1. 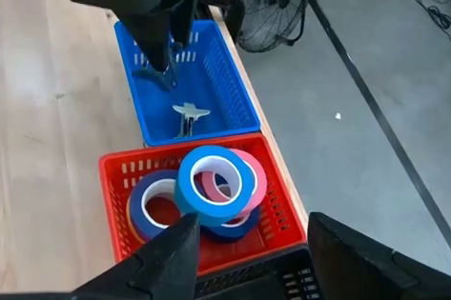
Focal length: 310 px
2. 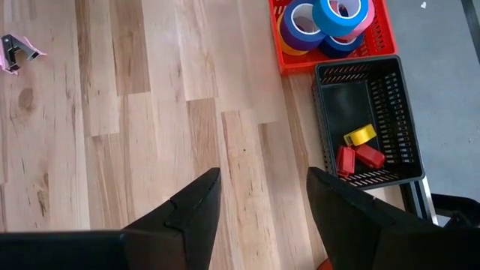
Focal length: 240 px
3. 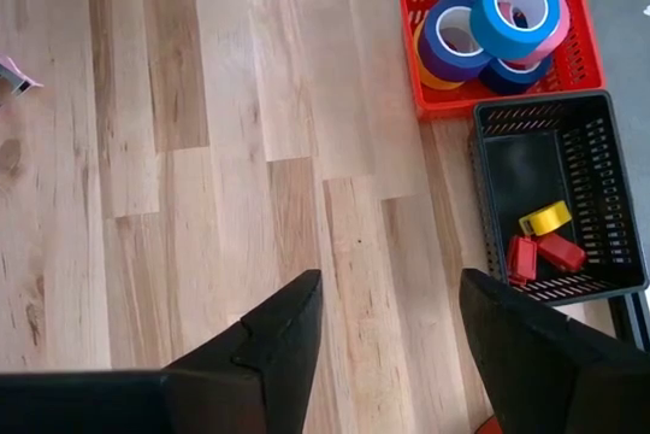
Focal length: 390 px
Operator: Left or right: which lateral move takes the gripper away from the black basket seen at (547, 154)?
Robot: Left
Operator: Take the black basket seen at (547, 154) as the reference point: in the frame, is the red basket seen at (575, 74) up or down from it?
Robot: Up
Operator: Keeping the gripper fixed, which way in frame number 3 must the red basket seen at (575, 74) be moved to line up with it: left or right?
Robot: Left
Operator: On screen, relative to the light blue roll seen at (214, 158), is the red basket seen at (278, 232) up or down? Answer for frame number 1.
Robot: Down
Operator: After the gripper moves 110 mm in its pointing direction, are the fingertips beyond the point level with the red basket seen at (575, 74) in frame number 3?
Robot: No
